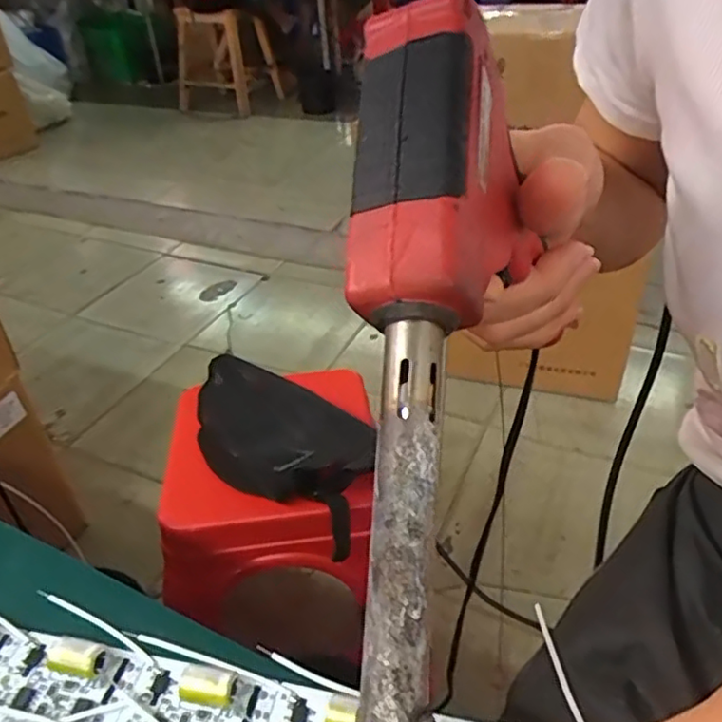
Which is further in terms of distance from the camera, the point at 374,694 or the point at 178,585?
the point at 178,585

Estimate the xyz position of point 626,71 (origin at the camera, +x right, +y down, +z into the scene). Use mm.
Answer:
(123, -135, 289)

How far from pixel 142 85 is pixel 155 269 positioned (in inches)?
37.76

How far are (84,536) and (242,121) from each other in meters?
1.89

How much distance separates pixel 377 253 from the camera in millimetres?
135

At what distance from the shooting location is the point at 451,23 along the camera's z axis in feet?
0.48

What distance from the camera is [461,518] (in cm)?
108.5

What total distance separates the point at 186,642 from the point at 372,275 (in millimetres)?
105

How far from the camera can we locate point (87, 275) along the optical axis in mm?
2052

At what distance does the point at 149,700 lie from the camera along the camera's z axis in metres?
0.15

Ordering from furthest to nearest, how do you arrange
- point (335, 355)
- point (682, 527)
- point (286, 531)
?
point (335, 355) > point (286, 531) > point (682, 527)

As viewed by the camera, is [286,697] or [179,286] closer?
[286,697]

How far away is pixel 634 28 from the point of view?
0.26m

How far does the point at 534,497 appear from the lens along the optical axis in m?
1.07

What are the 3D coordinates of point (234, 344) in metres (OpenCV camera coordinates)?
(-0.316, -0.041, 1.537)

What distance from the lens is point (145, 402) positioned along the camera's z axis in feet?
4.57

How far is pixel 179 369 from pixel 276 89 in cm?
155.9

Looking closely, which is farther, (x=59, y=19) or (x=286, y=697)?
(x=59, y=19)

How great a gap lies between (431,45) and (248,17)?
2.40 m

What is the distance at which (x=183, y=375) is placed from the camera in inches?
58.37

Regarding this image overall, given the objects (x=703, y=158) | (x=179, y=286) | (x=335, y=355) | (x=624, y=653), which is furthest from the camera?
(x=179, y=286)

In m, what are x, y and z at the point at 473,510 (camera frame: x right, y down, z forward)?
(0.196, 0.262, 1.090)
